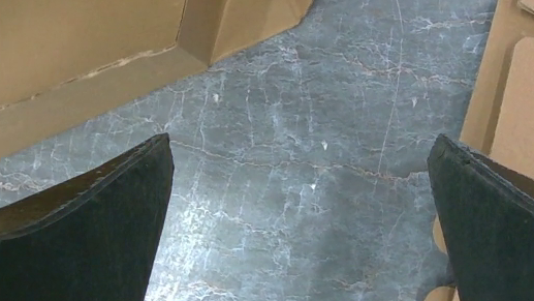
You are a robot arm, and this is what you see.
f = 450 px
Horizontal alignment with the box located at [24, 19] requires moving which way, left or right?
The answer is left.
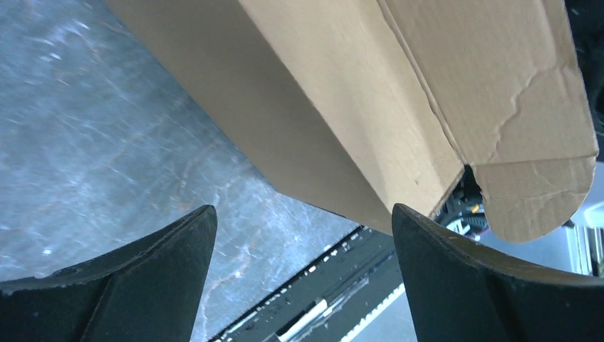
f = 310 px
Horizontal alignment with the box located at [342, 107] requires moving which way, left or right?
The answer is right.
